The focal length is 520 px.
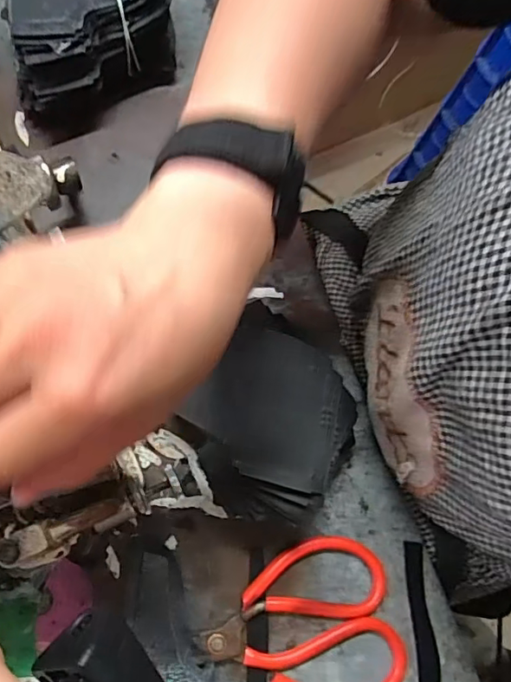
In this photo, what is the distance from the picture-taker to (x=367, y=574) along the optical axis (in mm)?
347

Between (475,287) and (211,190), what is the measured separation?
0.375 ft

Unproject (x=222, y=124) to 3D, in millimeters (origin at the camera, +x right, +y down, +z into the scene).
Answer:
(-16, -77, 206)

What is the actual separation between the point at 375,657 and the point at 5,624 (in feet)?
0.804

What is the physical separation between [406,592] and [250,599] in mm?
107

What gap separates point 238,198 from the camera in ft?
0.647

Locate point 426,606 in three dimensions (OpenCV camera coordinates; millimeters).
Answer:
(111, 182, 350)

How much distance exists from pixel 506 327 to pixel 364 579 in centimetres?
20.9

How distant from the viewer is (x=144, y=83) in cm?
43.6

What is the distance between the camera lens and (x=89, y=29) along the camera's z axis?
380 millimetres

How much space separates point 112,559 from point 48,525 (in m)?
0.122

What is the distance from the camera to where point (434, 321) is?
25.6 centimetres

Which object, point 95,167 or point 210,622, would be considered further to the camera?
point 95,167

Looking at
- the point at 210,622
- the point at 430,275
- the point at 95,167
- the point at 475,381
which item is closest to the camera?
the point at 475,381

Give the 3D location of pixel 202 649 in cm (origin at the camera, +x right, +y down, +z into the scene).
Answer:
(-3.5, 19.8, 30.2)

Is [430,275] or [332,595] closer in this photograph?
[430,275]

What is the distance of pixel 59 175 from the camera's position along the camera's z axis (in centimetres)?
34.6

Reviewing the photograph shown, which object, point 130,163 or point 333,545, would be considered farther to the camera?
point 130,163

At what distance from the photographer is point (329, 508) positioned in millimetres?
359

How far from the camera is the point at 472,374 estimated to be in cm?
23.6

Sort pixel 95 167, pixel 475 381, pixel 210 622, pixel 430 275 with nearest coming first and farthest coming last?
pixel 475 381, pixel 430 275, pixel 210 622, pixel 95 167

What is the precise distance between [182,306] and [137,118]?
31.1cm

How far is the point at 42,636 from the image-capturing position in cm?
28.7
